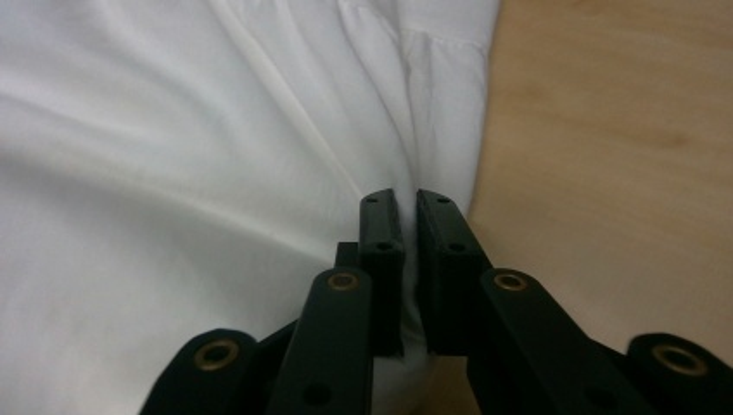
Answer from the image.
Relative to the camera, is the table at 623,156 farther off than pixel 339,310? yes
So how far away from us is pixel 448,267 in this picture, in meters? ~0.074 m
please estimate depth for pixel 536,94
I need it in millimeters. ~143 mm
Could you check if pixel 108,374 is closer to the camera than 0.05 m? no
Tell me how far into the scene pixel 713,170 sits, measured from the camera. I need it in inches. ~4.9 in
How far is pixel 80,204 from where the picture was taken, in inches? ~4.8 in
